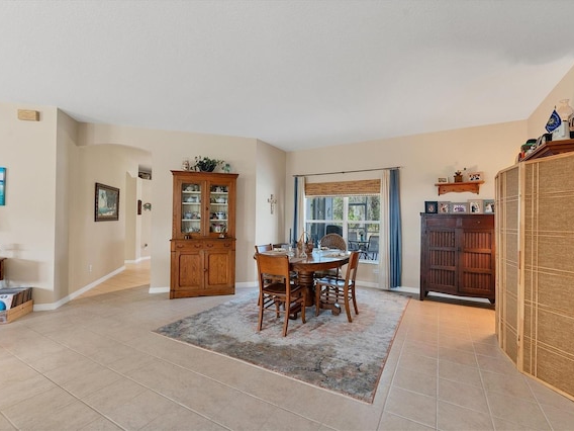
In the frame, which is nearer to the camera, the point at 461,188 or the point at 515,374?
the point at 515,374

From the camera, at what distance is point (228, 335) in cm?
300

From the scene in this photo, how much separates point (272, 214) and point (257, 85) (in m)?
3.02

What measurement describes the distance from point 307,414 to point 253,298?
267cm

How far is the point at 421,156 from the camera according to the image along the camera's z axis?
473 cm

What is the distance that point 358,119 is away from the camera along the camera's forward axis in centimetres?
411

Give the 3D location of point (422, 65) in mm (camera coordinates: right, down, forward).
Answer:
(1350, -1487, 2596)

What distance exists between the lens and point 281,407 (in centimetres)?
185

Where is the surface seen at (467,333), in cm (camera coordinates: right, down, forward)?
(210, 137, 303)

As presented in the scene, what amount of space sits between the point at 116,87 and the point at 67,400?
314 cm

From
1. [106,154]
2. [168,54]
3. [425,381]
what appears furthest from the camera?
[106,154]

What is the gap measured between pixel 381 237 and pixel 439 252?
1.10 m

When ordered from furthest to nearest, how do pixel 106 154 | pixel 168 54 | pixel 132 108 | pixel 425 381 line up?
pixel 106 154
pixel 132 108
pixel 168 54
pixel 425 381

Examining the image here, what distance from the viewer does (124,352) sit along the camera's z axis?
2.63 m

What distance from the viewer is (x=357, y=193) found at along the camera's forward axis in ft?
17.5

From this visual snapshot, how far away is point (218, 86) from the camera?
10.4 ft

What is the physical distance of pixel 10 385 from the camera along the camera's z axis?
213cm

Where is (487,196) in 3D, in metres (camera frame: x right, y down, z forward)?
(3.27, -0.30, 4.24)

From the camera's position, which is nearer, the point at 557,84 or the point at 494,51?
the point at 494,51

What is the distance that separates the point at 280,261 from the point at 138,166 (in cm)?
640

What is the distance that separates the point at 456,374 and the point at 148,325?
331 centimetres

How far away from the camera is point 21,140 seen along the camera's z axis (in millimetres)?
3783

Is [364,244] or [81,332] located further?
[364,244]
